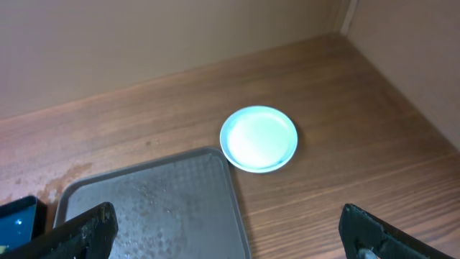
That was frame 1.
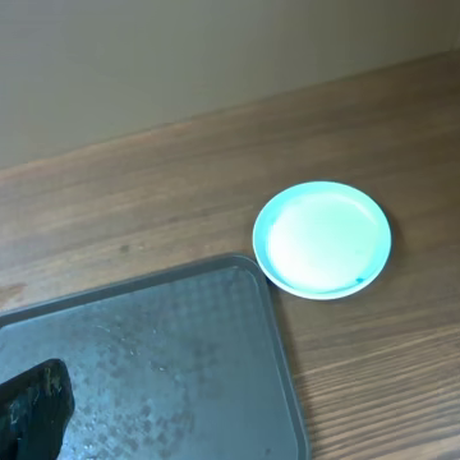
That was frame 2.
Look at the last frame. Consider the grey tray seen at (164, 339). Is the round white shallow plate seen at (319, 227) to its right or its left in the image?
right
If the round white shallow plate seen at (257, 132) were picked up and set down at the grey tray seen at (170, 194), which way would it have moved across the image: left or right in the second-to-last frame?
left
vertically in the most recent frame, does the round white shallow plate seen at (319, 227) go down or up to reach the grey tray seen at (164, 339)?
down
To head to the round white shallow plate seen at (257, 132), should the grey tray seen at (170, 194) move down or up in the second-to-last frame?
up
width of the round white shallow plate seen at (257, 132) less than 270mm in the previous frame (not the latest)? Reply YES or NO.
YES
